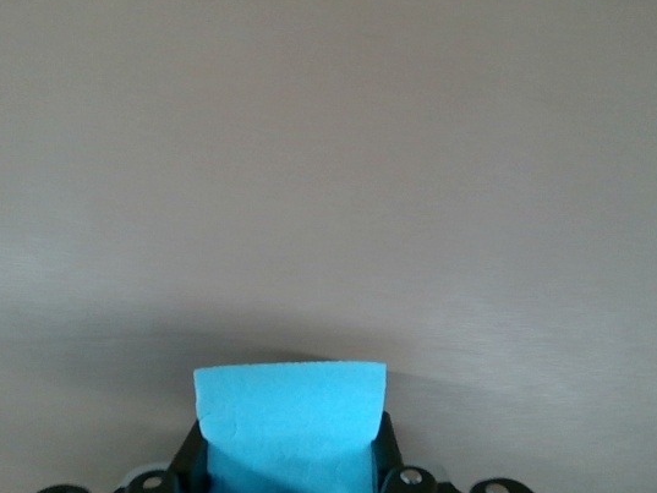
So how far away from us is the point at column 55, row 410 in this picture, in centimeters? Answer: 20.7 cm
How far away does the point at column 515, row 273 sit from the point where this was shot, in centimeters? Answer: 20.4 cm
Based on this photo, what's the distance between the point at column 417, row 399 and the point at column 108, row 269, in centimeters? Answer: 15.2 cm
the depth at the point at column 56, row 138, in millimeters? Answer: 239 mm
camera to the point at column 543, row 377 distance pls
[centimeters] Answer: 19.3 cm
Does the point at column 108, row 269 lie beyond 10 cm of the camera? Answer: yes
